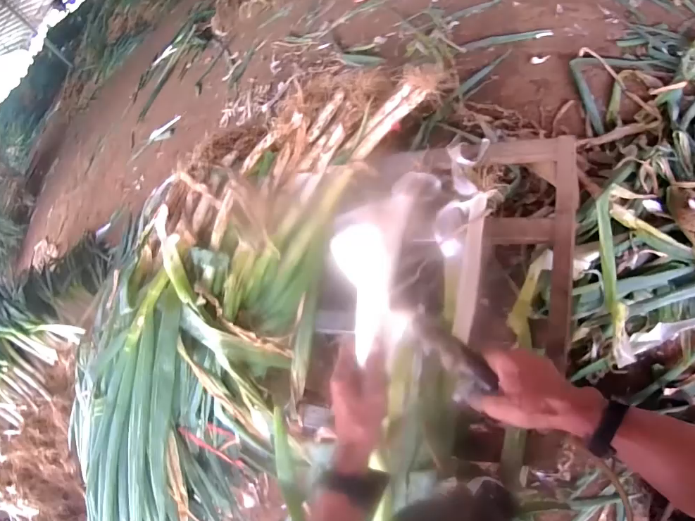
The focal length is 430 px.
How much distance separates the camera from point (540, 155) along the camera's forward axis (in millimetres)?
646

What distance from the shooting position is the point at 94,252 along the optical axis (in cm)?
193.4

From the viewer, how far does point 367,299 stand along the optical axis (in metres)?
0.48

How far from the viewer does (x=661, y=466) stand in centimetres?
28.0

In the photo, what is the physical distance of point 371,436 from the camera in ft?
1.47

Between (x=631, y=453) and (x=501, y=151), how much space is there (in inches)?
21.13

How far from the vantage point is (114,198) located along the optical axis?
6.964 ft

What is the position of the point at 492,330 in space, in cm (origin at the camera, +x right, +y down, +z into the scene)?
(21.2, 10.4, 60.6)

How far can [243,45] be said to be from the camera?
2.06 meters

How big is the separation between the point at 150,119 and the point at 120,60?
144.1 cm

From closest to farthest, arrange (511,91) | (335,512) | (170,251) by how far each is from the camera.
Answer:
(335,512), (170,251), (511,91)

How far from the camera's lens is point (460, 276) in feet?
2.09

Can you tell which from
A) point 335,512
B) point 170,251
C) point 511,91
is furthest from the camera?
point 511,91

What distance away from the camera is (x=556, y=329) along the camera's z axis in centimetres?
54.7

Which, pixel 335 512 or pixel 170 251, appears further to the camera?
pixel 170 251

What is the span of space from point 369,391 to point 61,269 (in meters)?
2.03

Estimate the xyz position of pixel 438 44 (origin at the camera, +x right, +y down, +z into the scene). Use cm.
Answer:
(28.5, -74.8, 133.8)

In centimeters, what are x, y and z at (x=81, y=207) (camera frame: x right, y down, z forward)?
(-167.9, -32.9, 231.6)

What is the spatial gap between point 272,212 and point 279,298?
15.8cm

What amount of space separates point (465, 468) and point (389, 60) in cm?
133.1

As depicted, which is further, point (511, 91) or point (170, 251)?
point (511, 91)

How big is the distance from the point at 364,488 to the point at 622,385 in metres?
0.58

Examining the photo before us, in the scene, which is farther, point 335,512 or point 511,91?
point 511,91
